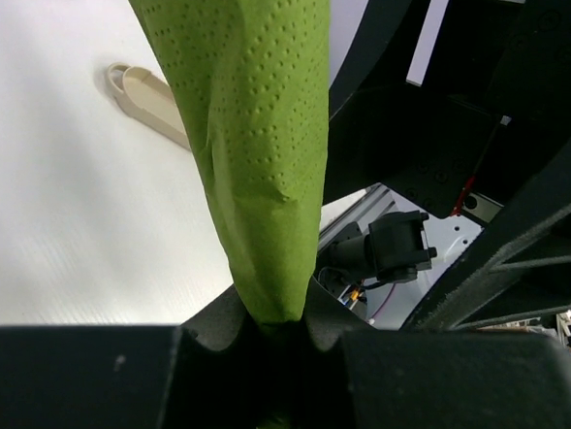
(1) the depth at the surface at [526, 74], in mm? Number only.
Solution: 129
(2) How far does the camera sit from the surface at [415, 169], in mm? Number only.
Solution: 173
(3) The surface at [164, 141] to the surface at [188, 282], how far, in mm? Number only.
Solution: 148
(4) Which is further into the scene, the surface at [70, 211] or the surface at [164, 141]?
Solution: surface at [164, 141]
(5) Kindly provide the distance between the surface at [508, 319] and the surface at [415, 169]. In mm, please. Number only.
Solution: 77
